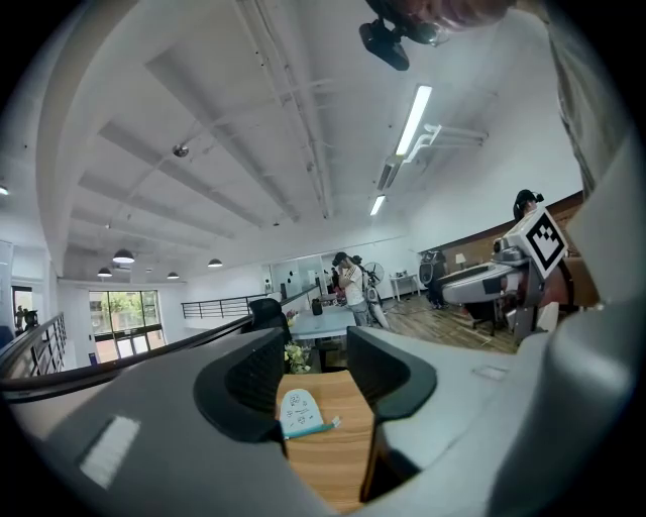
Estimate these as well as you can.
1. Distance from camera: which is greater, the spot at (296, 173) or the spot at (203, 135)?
the spot at (296, 173)
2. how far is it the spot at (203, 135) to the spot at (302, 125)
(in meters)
1.60 meters
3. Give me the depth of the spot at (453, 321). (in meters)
2.09 meters
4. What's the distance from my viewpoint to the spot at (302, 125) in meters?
1.77 meters
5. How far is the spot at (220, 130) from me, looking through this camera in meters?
1.72 meters
